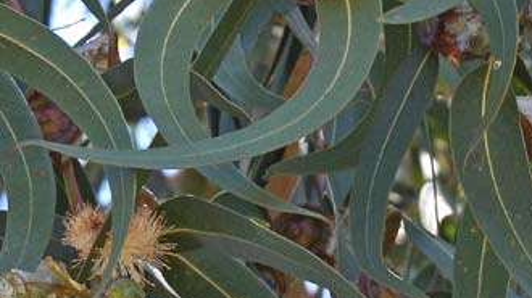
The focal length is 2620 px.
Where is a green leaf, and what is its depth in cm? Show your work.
Position in the image: (300, 108)
Edges: (103, 163), (378, 31)
Size in pixels = sqrt((378 - 103)^2 + (163 - 31)^2) = 305 px
True size ≈ 8.4 cm
Distance from the camera = focal length * true size / size in pixels = 2620 * 8.4 / 305 = 72.2 cm
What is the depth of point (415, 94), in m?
0.788
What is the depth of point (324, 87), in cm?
71.8
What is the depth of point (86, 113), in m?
0.735
